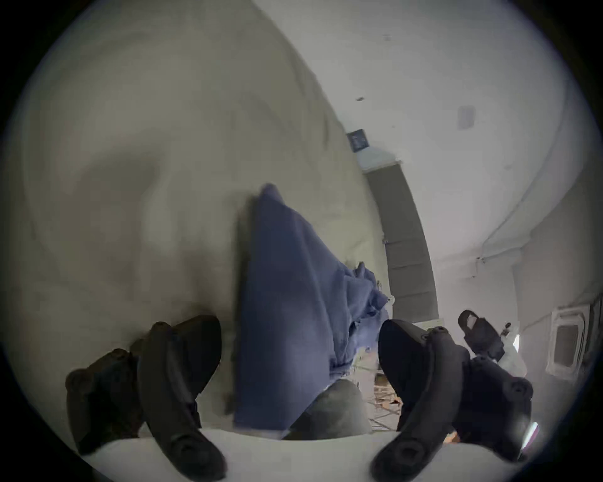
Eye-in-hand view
Query: Pixel x=442, y=180 vs pixel x=308, y=197: is the first one farther from the camera? Write 1 for yes and 0 for no.
Result: 1
Query: Which is more close to camera, pixel x=417, y=249 or pixel x=186, y=283?
Result: pixel x=186, y=283
Query: I want to know how far pixel x=390, y=134 is from the camera. In cm, please. Roughly is fine. Leave out the unit.
Result: 104
